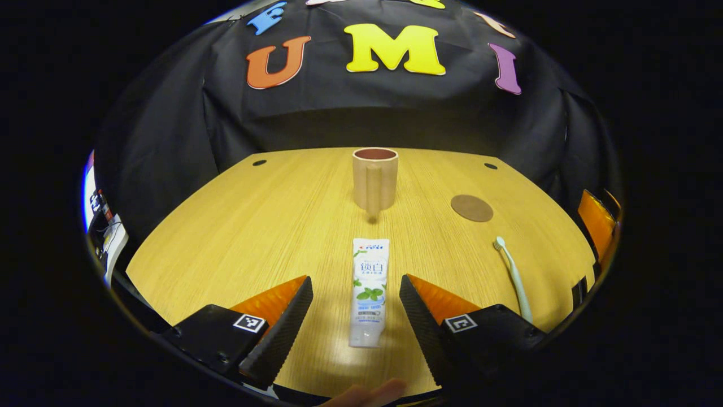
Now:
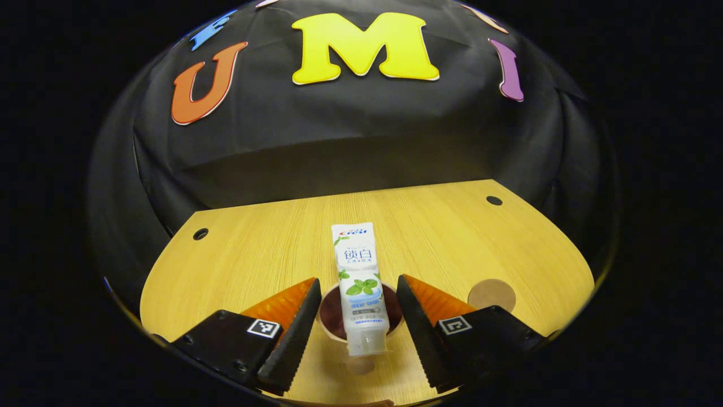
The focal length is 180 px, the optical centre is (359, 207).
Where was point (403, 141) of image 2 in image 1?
[419, 113]
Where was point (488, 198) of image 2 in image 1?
[485, 164]
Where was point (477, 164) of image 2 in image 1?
[478, 138]
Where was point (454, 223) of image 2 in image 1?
[449, 167]
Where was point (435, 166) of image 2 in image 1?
[443, 135]
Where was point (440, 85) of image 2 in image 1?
[446, 78]
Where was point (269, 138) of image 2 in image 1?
[327, 103]
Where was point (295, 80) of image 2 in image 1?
[348, 68]
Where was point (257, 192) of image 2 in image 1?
[311, 140]
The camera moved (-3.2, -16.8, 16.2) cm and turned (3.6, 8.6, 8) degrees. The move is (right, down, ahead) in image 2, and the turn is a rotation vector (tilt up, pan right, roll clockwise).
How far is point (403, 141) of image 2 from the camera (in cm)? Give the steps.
Match in image 1: (419, 113)
Lens distortion: too large to triangulate
Depth ≈ 40.0 cm
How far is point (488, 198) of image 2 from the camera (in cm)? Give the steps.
Match in image 1: (485, 164)
Lens distortion: too large to triangulate
Depth ≈ 42.2 cm
